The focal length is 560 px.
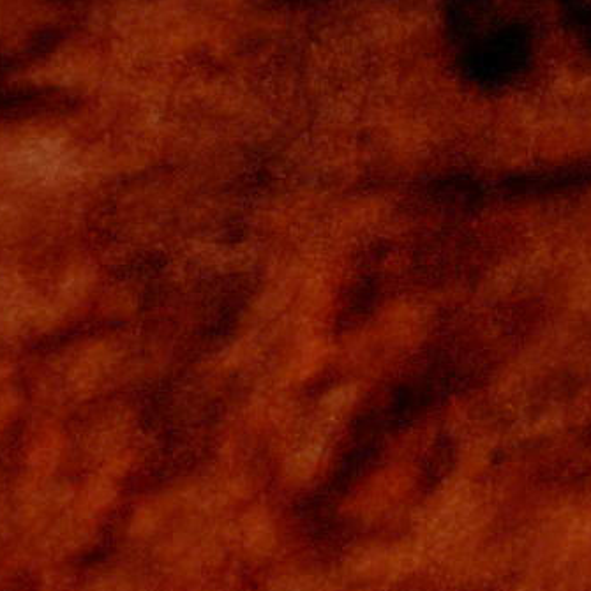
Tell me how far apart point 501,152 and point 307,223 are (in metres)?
0.55

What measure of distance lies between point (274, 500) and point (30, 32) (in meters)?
1.33

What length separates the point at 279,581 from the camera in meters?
1.68

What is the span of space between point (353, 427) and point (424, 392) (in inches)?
8.2

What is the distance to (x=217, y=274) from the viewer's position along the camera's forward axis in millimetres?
1516

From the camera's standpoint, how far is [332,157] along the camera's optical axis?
4.71 feet

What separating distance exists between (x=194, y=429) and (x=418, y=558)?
70 cm

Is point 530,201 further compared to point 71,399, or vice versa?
point 71,399

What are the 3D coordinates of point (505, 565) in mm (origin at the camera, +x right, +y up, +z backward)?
(597, -738, -1649)

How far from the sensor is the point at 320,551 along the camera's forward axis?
1.66 metres

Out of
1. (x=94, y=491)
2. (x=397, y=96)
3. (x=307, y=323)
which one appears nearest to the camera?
(x=397, y=96)

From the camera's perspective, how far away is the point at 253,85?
1407 mm

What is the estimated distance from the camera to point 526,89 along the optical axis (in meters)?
1.37

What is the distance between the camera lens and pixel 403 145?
4.65 feet

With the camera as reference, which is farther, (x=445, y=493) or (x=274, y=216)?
(x=445, y=493)

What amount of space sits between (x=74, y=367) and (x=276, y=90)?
85 cm

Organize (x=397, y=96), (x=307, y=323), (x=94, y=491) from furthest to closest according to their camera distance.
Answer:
(x=94, y=491), (x=307, y=323), (x=397, y=96)

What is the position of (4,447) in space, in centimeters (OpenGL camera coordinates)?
(-69, -34, -162)

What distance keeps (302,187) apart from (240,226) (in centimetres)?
19

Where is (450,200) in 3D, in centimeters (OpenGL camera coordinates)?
(41, 25, -144)

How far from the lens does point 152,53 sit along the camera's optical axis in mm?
1406

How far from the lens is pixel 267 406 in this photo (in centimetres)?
158

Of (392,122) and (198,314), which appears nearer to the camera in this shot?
(392,122)
